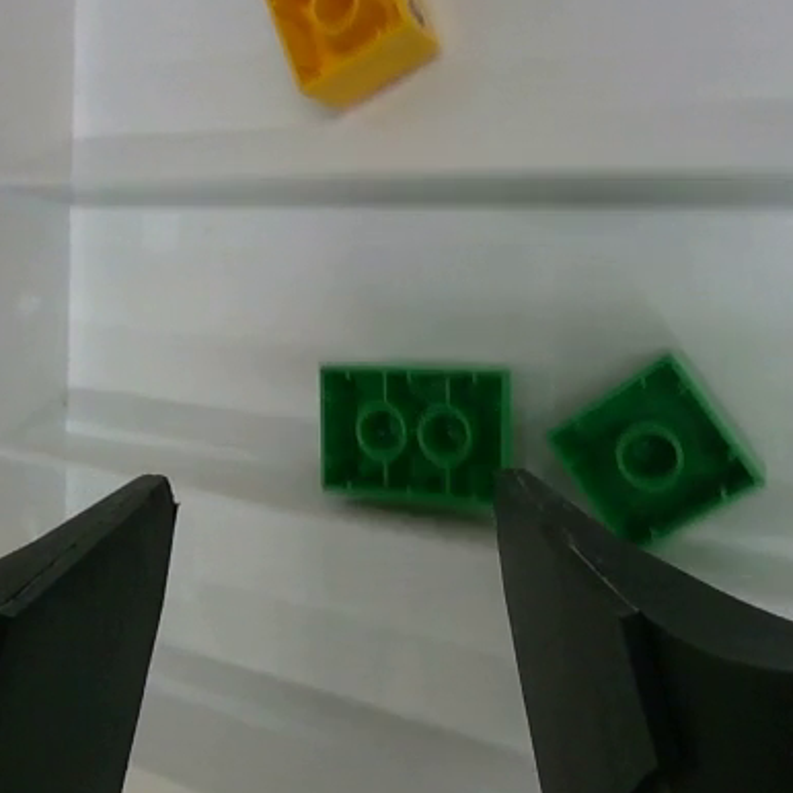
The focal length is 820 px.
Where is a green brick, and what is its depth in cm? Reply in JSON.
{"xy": [652, 455], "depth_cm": 16.5}
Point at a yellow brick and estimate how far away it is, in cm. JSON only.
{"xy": [346, 3], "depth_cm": 19.2}
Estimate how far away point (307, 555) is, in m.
0.230
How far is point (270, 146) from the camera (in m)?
0.225
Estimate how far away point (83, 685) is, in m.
0.102
